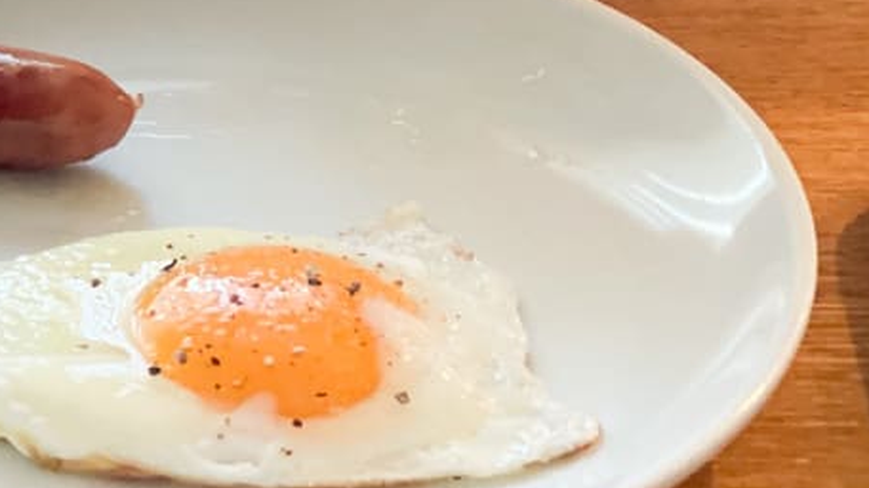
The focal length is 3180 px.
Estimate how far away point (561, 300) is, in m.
0.524
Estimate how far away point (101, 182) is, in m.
0.562
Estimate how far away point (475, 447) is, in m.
0.484
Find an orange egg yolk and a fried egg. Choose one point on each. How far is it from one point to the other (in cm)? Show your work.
Orange egg yolk: pixel (267, 328), depth: about 49.8 cm
Fried egg: pixel (252, 357), depth: about 49.2 cm
Offset across the image: about 0.5 cm
Depth offset = 49.8 - 49.2 = 0.6 cm
Total distance = sqrt(offset across the image^2 + depth offset^2) = sqrt(0.5^2 + 0.6^2) = 0.8 cm
